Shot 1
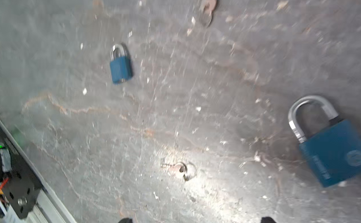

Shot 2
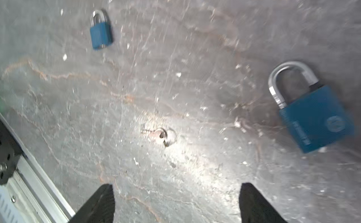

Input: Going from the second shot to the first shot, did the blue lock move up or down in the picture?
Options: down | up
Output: down
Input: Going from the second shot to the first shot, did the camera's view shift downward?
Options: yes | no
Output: no
